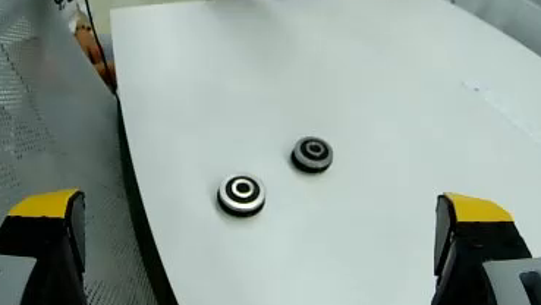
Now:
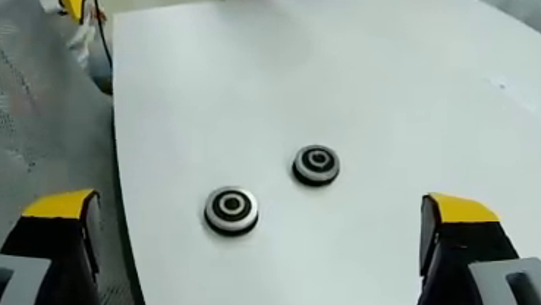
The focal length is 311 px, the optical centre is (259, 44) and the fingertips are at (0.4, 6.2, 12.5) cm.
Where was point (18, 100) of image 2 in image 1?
[37, 96]
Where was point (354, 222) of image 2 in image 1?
[348, 206]
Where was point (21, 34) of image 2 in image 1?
[36, 32]
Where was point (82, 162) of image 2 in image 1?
[95, 153]
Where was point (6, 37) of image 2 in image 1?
[23, 34]
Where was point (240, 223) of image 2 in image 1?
[250, 205]
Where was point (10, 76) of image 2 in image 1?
[29, 73]
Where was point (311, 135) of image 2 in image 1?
[306, 127]
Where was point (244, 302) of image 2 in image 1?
[256, 276]
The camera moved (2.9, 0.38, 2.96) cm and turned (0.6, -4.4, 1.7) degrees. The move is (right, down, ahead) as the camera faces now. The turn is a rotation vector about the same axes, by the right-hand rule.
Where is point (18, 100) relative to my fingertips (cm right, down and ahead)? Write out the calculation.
Match in image 1: (37, 96)
Lens distortion: too large to triangulate
Estimated depth: about 19.3 cm
Right of the camera: about -19.6 cm
Down from the camera: about 4.5 cm
Offset = (right, down, depth) - fingertips = (-19.6, 4.5, 19.3) - (0.4, 6.2, 12.5) = (-20.0, -1.7, 6.8) cm
Between the fingers? no
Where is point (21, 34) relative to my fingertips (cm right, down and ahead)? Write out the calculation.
Match in image 1: (36, 32)
Lens distortion: too large to triangulate
Estimated depth: about 22.4 cm
Right of the camera: about -21.9 cm
Down from the camera: about -0.9 cm
Offset = (right, down, depth) - fingertips = (-21.9, -0.9, 22.4) - (0.4, 6.2, 12.5) = (-22.3, -7.1, 9.9) cm
Between the fingers? no
